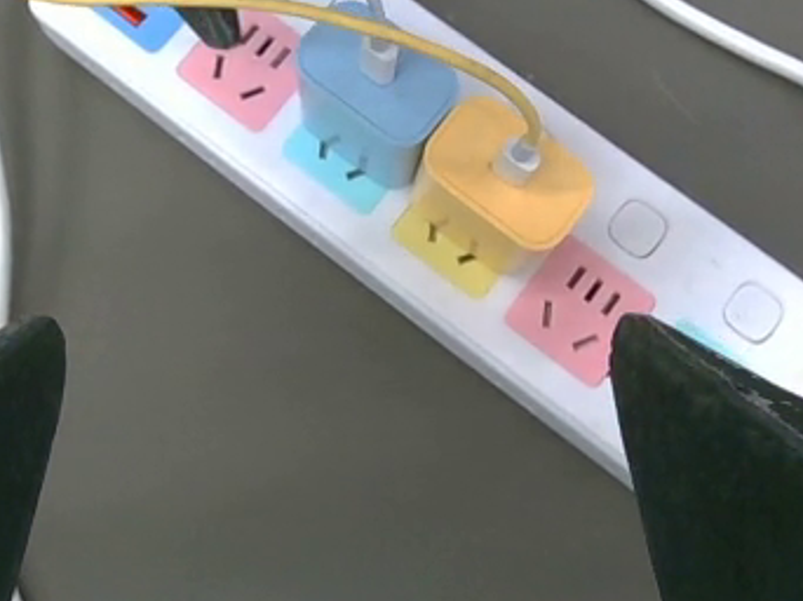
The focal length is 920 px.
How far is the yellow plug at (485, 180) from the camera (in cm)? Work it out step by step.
True span: about 4.2 cm
Edges: (429, 139), (563, 239)
Apparent span = sqrt((563 - 429)^2 + (239 - 139)^2) = 167 px
Distance from the camera = focal length * true span / apparent span = 920 * 4.2 / 167 = 23.1 cm
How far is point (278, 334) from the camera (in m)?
0.295
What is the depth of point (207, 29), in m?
0.204
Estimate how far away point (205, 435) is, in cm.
28.8
